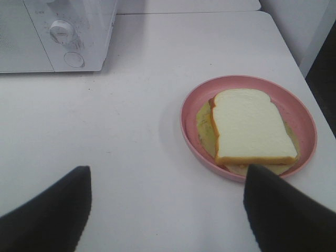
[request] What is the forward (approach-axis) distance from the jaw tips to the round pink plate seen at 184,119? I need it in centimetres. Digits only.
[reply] 30.5
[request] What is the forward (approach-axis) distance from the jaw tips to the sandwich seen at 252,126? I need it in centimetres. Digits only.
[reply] 25.2
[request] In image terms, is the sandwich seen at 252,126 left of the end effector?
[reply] no
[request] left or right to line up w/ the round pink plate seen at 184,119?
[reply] right
